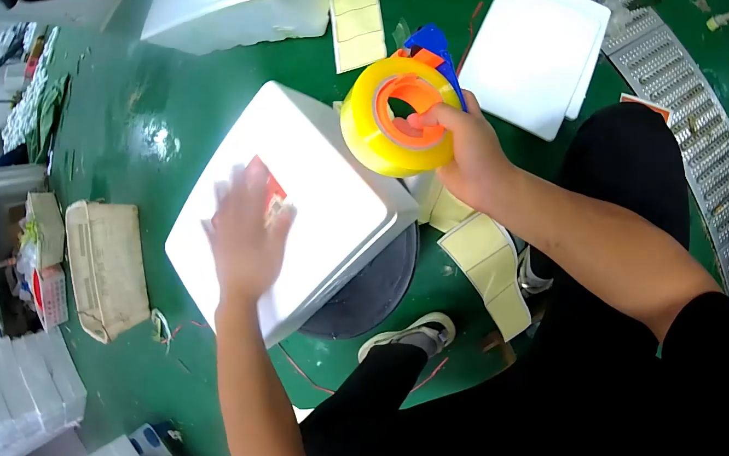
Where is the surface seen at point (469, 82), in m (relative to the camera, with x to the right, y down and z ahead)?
(0.229, -0.339, 0.692)

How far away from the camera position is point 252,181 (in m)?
0.415

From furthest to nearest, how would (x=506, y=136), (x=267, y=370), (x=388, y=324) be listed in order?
(x=388, y=324)
(x=506, y=136)
(x=267, y=370)

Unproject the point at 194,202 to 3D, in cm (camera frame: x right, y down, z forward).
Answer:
(-26.7, -4.4, 47.8)

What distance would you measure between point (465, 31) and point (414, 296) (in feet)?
2.290

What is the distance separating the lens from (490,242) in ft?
2.429

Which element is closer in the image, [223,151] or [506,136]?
[223,151]

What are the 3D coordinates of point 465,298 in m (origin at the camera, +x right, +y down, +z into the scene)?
(0.247, 0.172, 0.786)

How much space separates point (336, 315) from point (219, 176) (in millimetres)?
325

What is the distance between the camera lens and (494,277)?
0.730 m

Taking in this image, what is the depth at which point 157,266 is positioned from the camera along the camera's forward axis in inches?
50.32

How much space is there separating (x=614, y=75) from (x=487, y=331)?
731 millimetres

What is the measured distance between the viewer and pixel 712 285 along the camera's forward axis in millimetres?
185

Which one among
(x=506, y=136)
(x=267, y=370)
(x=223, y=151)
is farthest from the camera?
(x=506, y=136)

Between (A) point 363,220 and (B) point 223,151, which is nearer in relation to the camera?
(A) point 363,220

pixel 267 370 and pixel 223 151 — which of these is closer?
pixel 267 370

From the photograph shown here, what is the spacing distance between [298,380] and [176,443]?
4.760ft

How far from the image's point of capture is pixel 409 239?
0.554 m

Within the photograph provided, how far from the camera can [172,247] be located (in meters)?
0.506

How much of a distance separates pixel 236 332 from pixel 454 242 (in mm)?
564

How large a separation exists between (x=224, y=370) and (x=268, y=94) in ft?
1.130

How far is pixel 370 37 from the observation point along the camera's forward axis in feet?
2.706

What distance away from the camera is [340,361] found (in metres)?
0.955
